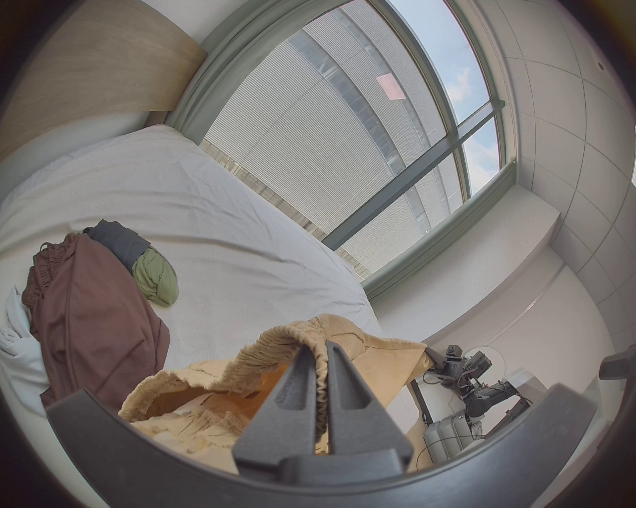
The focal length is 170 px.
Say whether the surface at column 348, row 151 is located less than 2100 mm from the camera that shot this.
Yes
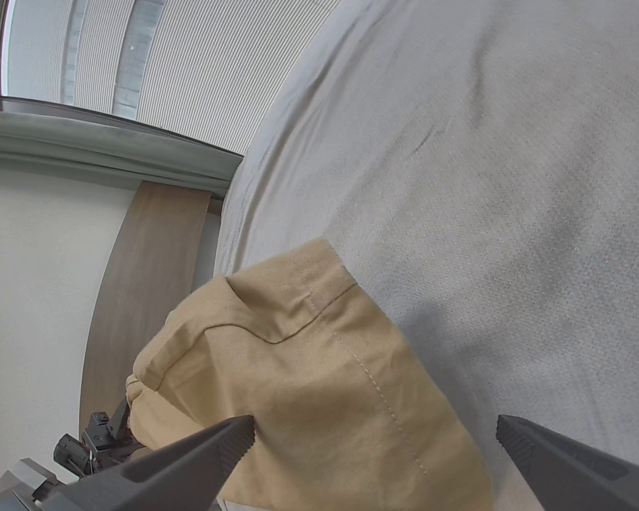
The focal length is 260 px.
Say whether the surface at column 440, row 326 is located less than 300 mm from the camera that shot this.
Yes
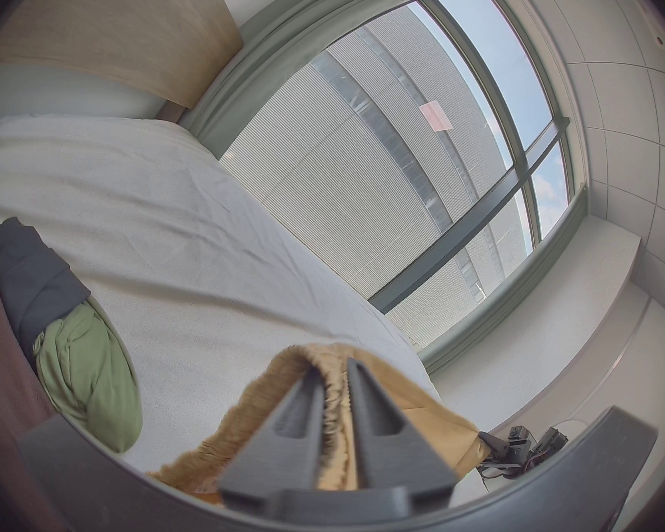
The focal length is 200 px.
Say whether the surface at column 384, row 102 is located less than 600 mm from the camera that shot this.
No
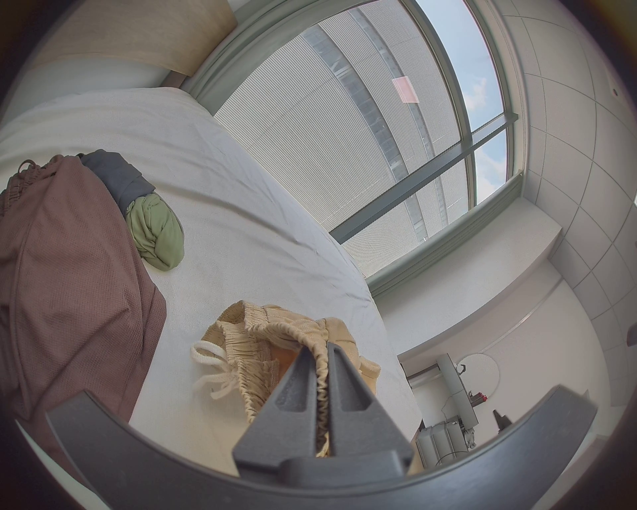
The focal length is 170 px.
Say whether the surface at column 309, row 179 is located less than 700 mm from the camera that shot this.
No
